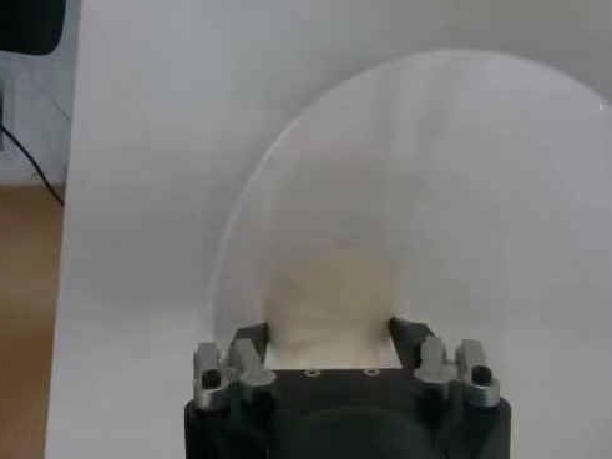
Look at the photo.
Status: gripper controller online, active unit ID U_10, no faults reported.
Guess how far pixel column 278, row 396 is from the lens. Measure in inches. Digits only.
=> 5.9
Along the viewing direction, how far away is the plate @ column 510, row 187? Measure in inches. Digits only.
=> 10.1
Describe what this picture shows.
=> A black robotic gripper with two fingers is positioned around a blurry, pale cream-colored object on a round white plate, which rests on a white surface.
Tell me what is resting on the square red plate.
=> The plate is round and white, not square and red, and a pale cream-colored object is on it.
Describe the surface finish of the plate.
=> Smooth, plain and slightly glossy
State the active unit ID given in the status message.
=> U_10
